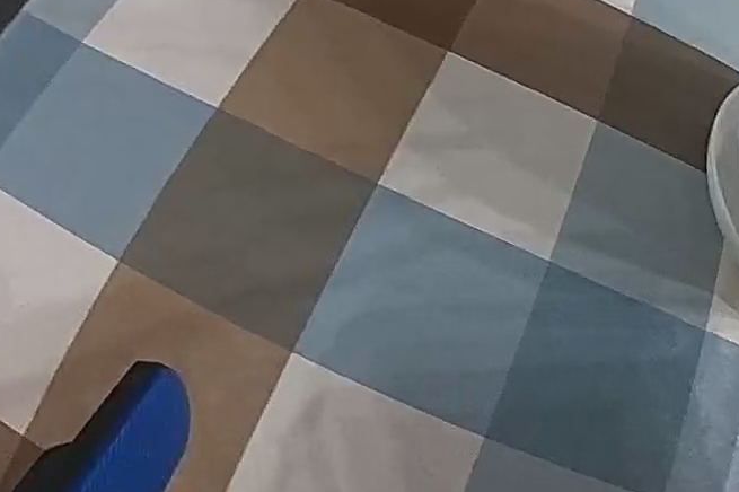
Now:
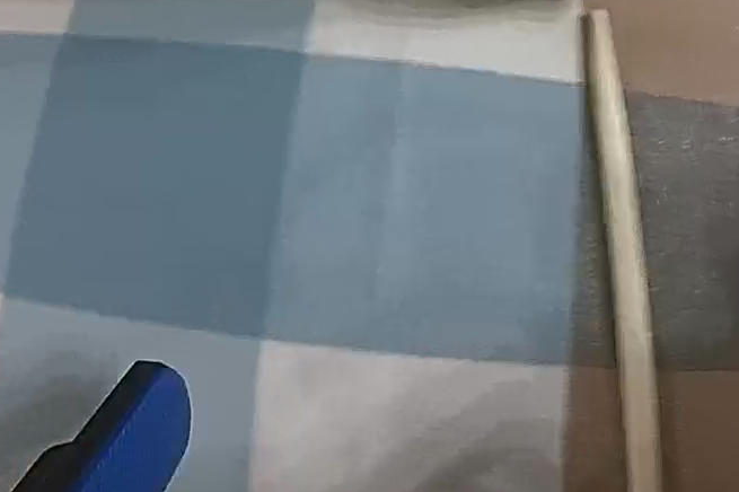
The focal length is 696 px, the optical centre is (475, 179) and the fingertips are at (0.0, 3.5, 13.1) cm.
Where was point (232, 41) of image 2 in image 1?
[662, 307]
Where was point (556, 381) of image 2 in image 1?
out of view
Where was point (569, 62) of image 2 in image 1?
out of view
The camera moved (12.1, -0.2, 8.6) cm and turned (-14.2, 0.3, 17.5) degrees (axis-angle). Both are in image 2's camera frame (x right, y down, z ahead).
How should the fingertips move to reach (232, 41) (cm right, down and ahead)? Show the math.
Same point in image 1: (662, 307)
Lens distortion: large, but it has little effect on this depth
With the camera's turn undone = (662, 307) rotated by (14.2, -0.3, -17.5) degrees = (661, 75)
Shift in x = 661 - 232 = 429 px
Pixels from centre = 661 - 475 = 186 px
Depth = (focal length * move right - pixels from centre * move ahead) / shift = (696 * 12.1 - 186 * 8.6) / 429 = (8421.6 - 1599.6) / 429 = 6822 / 429 = 15.9 cm
Right of the camera ~ -5.9 cm
Down from the camera ~ -3.4 cm
From the fingertips = (right, down, depth) - fingertips = (-5.9, -3.4, 15.9) - (0.0, 3.5, 13.1) = (-5.9, -6.9, 2.8) cm
Would the fingertips close on that exact spot? no
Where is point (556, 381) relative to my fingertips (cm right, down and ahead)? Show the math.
Same point in image 1: out of view, so can't triangulate
Depth ~ 13.8 cm
Right of the camera = (x - centre x) * depth / focal length = (556 - 475) * 13.8 / 696 = 1.6 cm
Down from the camera = (y - centre y) * depth / focal length = (381 - 179) * 13.8 / 696 = 4.0 cm
From the fingertips = (right, down, depth) - fingertips = (1.6, 4.0, 13.8) - (0.0, 3.5, 13.1) = (1.6, 0.5, 0.7) cm
Would the fingertips close on that exact spot? maybe
